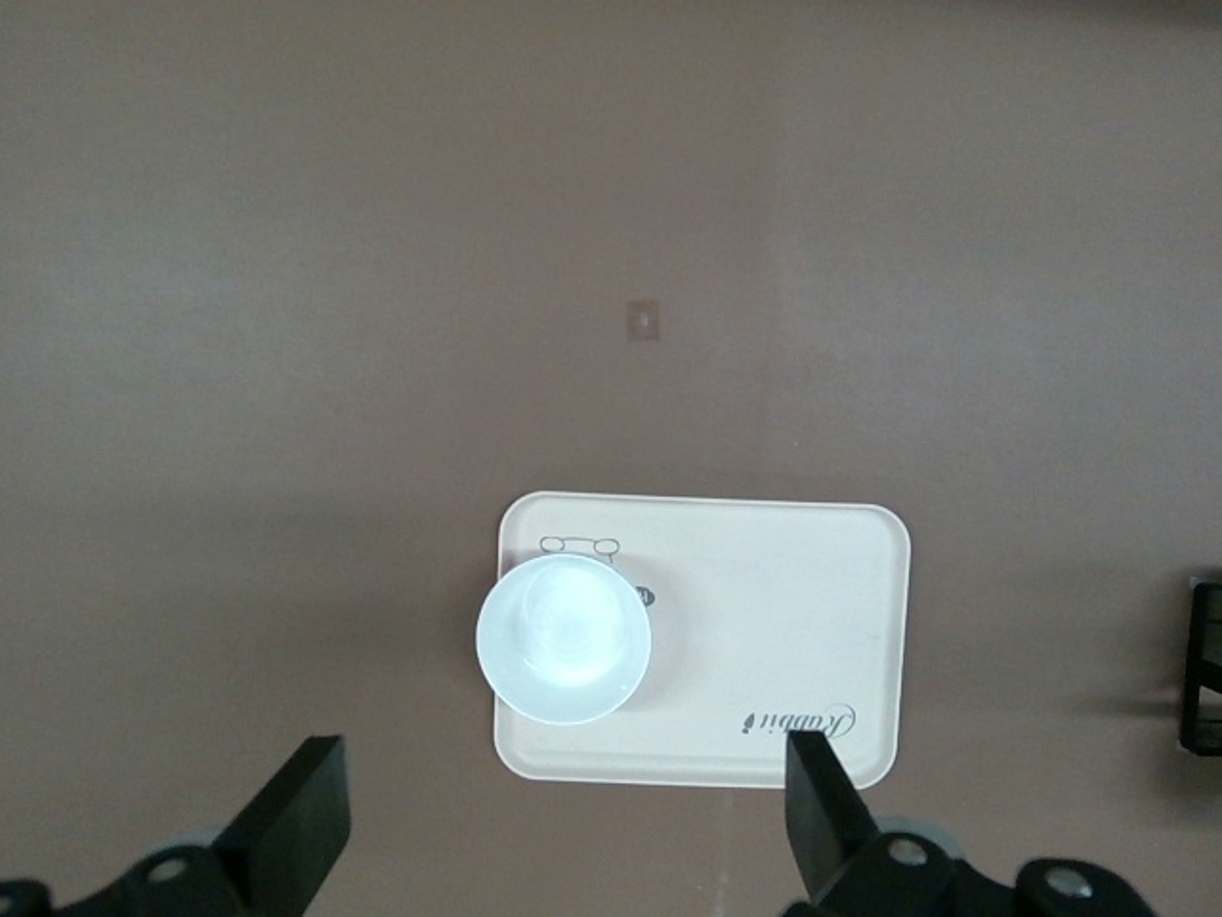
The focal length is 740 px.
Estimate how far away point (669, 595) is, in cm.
56.0
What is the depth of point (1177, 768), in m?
0.572
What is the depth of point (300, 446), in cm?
55.4
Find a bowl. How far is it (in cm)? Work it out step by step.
Pixel: (566, 642)
Edges: (476, 639), (650, 639)
Apparent size = 650 - 476 = 174 px
Physical size ≈ 12.2 cm
Distance from the camera = focal length · physical size / apparent size = 740 · 12.2 / 174 = 51.9 cm
